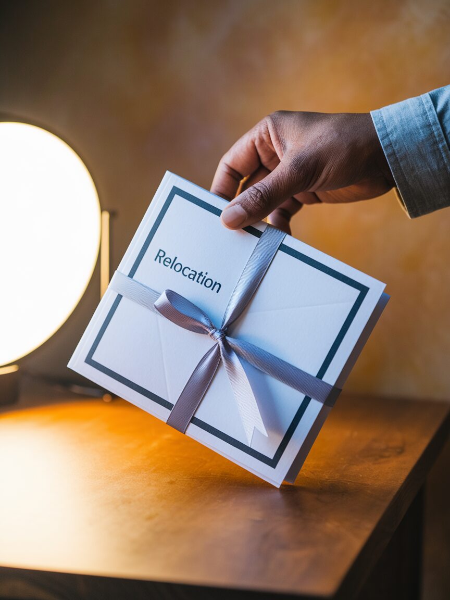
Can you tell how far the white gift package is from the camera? roughly 65.4 cm
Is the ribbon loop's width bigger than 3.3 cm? no
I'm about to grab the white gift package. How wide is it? roughly 18.7 cm
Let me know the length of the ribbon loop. roughly 4.6 cm
